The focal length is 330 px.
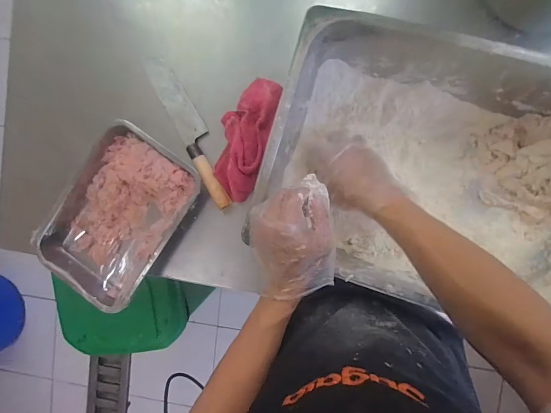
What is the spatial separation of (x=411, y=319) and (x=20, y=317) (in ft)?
6.737

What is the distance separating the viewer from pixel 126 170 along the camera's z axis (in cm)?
58.8

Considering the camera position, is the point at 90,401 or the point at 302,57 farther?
the point at 90,401

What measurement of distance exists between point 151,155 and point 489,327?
54.1 centimetres

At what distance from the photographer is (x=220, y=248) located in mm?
614

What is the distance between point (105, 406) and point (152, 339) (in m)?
1.044

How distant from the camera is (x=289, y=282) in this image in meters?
0.388

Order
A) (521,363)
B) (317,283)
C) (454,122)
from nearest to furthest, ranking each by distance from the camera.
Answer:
1. (521,363)
2. (317,283)
3. (454,122)

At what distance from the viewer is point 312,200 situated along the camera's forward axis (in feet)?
1.319

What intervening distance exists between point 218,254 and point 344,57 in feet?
1.308

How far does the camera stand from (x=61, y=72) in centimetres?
78.2

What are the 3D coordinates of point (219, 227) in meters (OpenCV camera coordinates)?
(-0.106, 0.040, 0.611)

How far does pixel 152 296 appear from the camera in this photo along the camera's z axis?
2.962 ft

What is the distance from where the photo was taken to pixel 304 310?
459 mm

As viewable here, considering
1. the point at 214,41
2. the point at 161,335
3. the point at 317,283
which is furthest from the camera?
the point at 161,335

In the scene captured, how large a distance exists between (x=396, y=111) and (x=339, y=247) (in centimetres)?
24.8

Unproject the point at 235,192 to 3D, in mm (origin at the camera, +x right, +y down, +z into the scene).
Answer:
(-73, -24, 586)

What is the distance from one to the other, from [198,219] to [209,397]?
0.333 meters

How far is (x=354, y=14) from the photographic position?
1.380ft

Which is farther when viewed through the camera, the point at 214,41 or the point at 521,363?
the point at 214,41

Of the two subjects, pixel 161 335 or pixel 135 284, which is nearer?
pixel 135 284

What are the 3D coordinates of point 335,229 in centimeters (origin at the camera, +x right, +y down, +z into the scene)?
(9.9, 3.9, 55.2)

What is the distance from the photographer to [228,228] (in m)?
0.608
